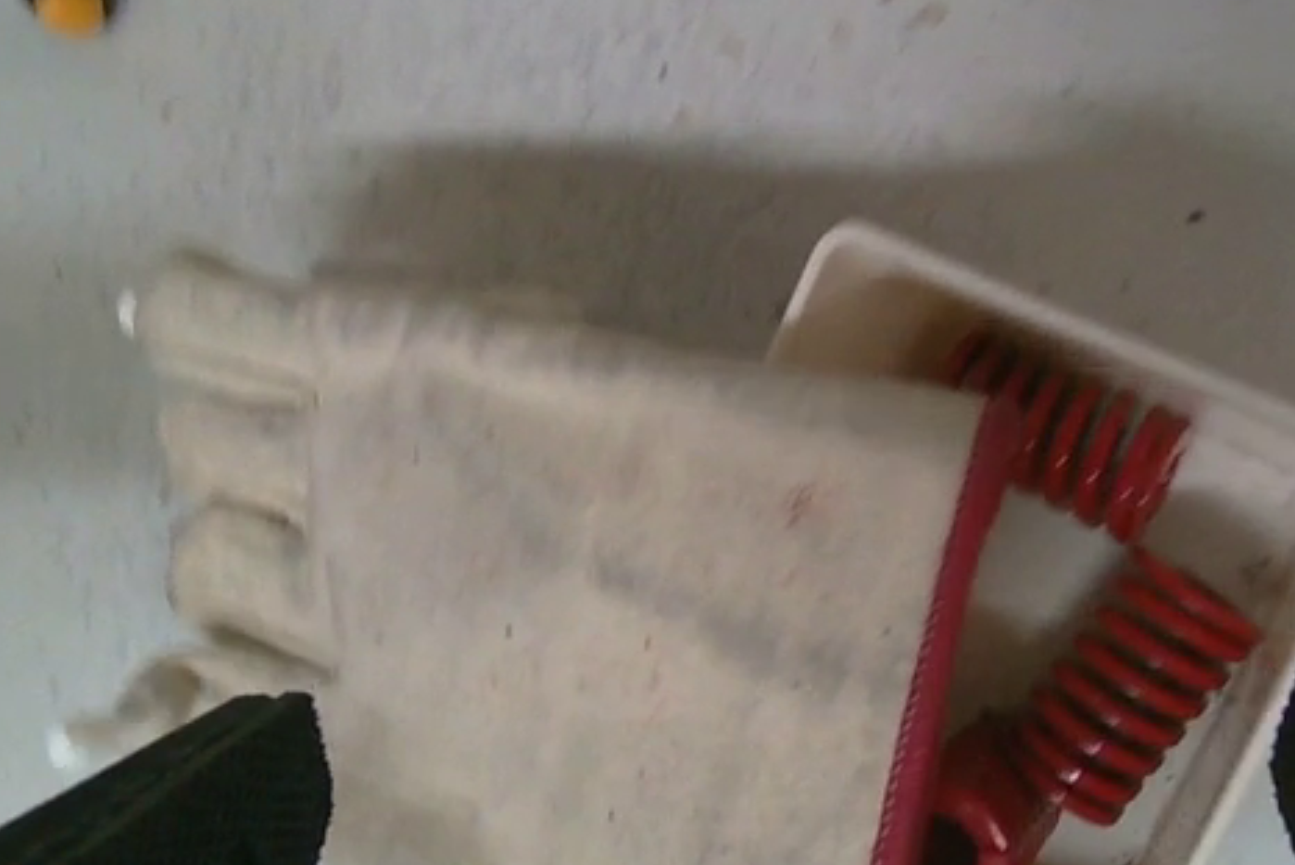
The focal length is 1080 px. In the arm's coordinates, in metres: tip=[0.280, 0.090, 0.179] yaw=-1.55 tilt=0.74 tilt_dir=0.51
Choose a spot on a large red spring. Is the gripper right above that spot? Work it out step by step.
Large red spring: pixel (1162, 638)
Where the gripper would land: (1077, 624)
Error right in the image ≈ 0.019 m
Error up in the image ≈ -0.002 m
Image right, in the arm's axes = (cos(yaw), sin(yaw)) = (cos(-1.55), sin(-1.55)) = (0.021, -1.000)
Image up, in the arm's axes = (-sin(yaw), cos(yaw)) = (1.000, 0.021)
Move = error right × image right + error up × image up = 0.019 × (0.021, -1.000) + (-0.002) × (1.000, 0.021) = (-0.002, -0.019) m
New position = tip + move = (0.280, 0.090) + (-0.002, -0.019) = (0.278, 0.071) m
Length of the move = √((-0.002)² + (-0.019)²) = 0.019 m
Lined up (within 0.02 m)? 0.019 < 0.02, so yes
